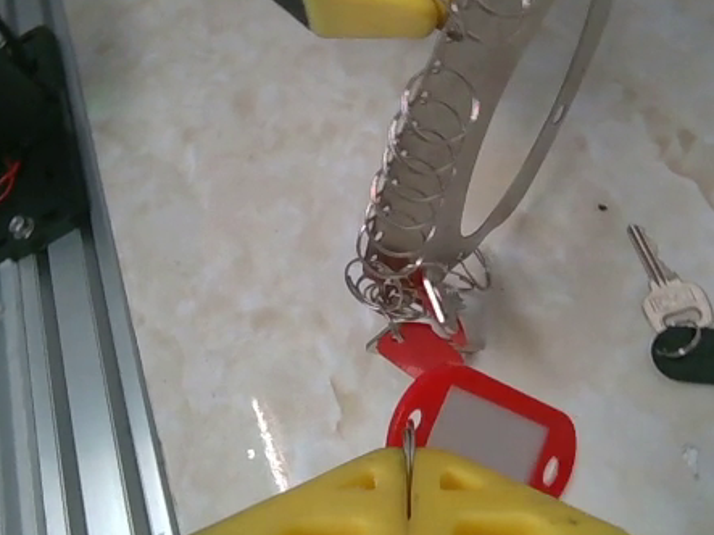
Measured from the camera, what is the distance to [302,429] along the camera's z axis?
0.915ft

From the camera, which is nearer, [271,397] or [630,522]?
[630,522]

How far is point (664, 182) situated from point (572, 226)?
0.045 meters

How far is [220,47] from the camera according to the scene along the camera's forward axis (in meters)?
0.416

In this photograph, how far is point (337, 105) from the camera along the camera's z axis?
0.359 m

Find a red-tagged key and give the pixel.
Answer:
(481,426)

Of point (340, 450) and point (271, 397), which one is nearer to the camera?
point (340, 450)

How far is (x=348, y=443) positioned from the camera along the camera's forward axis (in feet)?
0.882

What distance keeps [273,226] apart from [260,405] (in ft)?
0.308

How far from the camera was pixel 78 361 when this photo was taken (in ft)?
1.105

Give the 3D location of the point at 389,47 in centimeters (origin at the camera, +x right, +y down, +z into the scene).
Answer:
(1.9, -12.9, 36.6)

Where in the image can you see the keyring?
(513, 124)

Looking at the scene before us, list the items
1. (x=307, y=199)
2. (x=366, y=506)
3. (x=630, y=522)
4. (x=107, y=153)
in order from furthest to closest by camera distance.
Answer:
(x=107, y=153), (x=307, y=199), (x=630, y=522), (x=366, y=506)

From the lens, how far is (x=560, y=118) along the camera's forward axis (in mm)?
298

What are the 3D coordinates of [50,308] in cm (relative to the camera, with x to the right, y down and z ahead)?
(-16.7, 2.2, 36.1)

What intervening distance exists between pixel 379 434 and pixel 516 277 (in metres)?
0.089

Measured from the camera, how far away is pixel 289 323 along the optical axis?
30.5cm

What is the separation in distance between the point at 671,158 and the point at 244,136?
0.230 metres

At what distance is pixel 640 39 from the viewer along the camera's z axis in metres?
0.311
